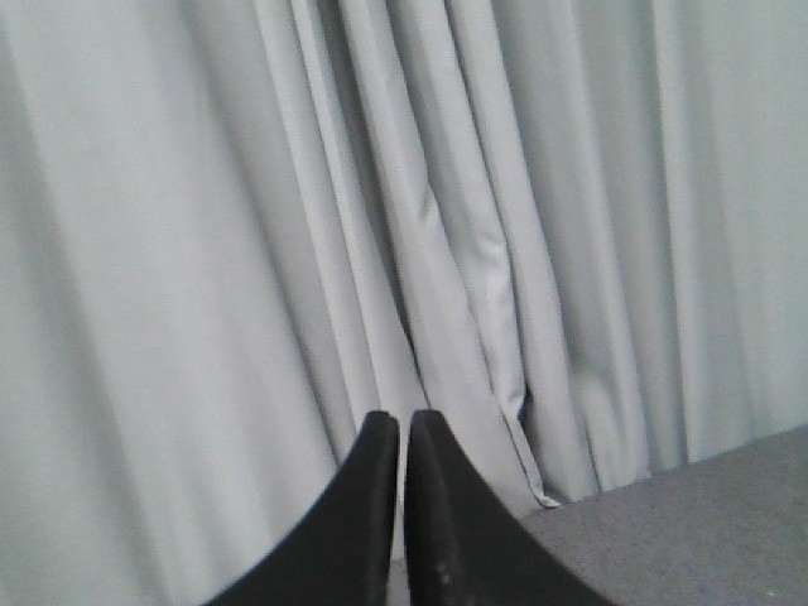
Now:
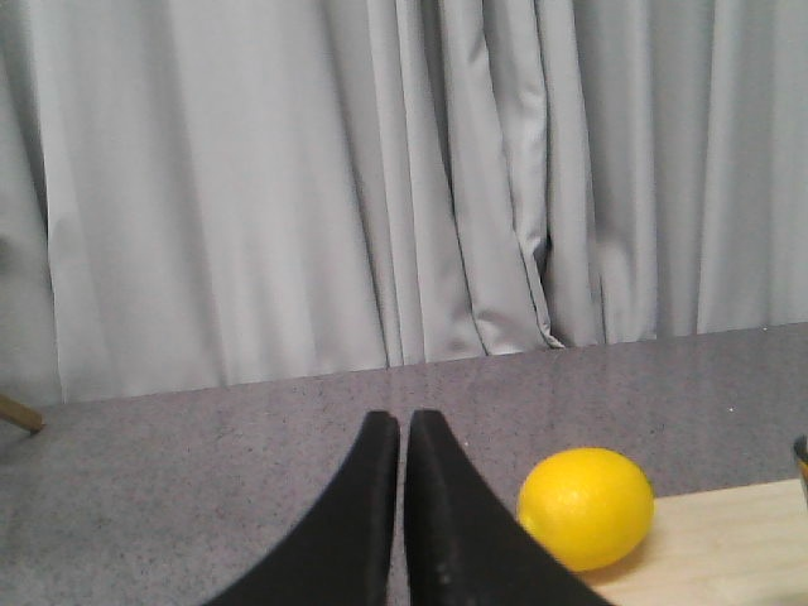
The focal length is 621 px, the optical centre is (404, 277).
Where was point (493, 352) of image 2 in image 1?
hidden
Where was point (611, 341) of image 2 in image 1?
[606, 487]
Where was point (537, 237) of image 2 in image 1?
[518, 398]
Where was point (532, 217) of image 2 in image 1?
[510, 377]
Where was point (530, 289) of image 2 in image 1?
[518, 453]
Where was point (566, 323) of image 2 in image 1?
[558, 478]
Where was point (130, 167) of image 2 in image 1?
[16, 401]
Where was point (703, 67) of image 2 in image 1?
[659, 190]
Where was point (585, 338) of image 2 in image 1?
[580, 491]
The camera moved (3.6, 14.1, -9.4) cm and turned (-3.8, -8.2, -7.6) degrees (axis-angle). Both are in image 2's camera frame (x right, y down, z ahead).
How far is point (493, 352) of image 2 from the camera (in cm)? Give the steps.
Same point in image 1: hidden, so can't triangulate
Estimated depth ≈ 75.2 cm
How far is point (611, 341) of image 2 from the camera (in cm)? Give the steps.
Same point in image 1: (606, 487)
Lens distortion: small
Without the rotation = (606, 487) rotated by (3.8, 8.2, 7.6) degrees = (675, 484)
Disparity in y = 484 − 341 = 143 px
Pixels from centre = 484 − 277 = 207 px
Depth = (focal length × move down − pixels from centre × move ahead) ÷ disparity = (621 × 14.1 − 207 × (-9.4)) ÷ 143 = (8756.1 − (-1945.8)) ÷ 143 = 10701.9 ÷ 143 = 74.8 cm
